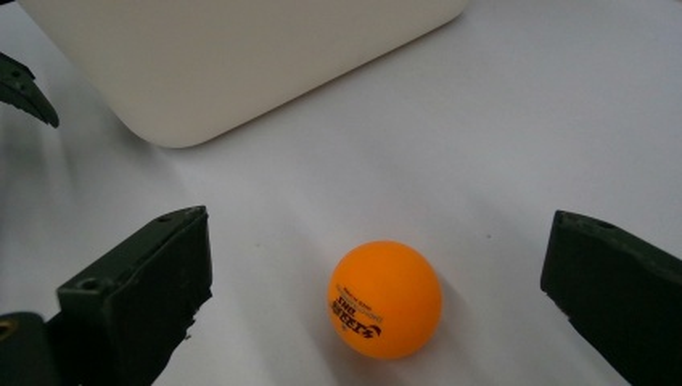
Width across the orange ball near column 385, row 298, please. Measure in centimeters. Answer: Just about 4cm.
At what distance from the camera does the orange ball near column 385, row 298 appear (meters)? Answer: I'd estimate 0.11m.
